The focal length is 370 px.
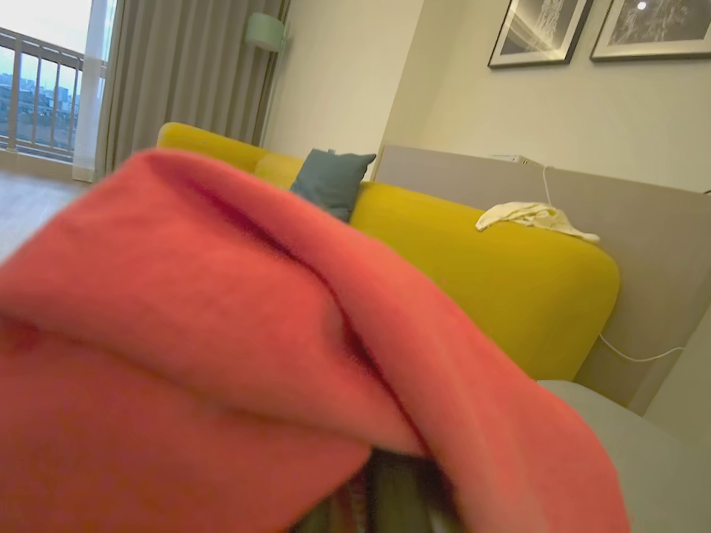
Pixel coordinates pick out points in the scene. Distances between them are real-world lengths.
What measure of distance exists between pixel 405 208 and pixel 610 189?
2.055 feet

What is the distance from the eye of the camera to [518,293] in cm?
97.5

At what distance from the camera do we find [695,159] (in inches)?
45.54

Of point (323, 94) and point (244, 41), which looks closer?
point (323, 94)

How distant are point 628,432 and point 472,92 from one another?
1.744m

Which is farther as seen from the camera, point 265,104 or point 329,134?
point 265,104

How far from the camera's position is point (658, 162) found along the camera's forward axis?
123.8 cm

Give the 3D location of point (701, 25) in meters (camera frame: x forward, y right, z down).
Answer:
(1.161, 1.130, -0.789)

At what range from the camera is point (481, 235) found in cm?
109.7

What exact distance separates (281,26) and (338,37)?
2.816 ft

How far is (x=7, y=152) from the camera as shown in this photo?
270.5 cm

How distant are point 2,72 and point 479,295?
371.9 cm

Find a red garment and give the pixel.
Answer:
(207, 334)

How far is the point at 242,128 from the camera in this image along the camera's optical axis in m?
3.554

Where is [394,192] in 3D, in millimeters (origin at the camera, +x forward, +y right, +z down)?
(1461, 153, -291)

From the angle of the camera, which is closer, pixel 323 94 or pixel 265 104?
pixel 323 94

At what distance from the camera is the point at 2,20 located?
2.474 metres

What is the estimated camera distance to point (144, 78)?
298.1 cm
